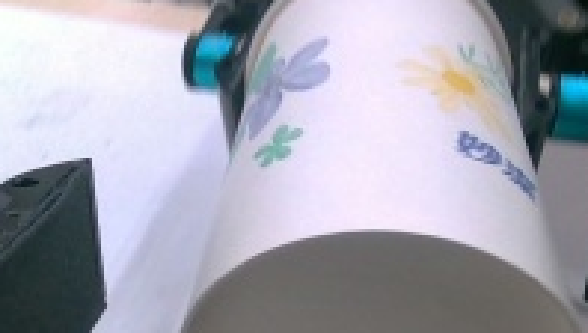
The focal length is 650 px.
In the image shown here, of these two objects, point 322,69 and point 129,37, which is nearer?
point 322,69

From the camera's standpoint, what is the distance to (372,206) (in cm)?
8.4

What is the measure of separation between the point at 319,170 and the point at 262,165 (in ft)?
0.04

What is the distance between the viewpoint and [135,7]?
54.4 cm

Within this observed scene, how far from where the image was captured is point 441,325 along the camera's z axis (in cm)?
8.6

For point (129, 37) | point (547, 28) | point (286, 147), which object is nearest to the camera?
point (286, 147)

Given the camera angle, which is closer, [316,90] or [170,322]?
[316,90]

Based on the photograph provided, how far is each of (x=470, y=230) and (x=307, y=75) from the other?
1.90 inches

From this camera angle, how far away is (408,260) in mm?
82

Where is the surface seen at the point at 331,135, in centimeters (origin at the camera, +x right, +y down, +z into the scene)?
(0.6, -0.5, 9.9)

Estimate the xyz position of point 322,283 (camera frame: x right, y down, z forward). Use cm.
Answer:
(0.4, 1.6, 8.5)

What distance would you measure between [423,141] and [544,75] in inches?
3.48

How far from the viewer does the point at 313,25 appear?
136mm

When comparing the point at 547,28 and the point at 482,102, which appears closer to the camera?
the point at 482,102

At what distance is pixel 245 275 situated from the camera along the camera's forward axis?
0.09 metres

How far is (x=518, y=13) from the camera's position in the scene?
179mm

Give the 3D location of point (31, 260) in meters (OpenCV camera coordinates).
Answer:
(-0.032, 0.012, 0.078)

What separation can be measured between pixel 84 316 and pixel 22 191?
21 mm

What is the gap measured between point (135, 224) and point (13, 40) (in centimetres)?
22.4

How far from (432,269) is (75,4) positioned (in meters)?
0.52

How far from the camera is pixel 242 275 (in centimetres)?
8.5

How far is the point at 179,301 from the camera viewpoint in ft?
0.84

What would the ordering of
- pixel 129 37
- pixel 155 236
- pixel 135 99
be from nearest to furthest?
1. pixel 155 236
2. pixel 135 99
3. pixel 129 37
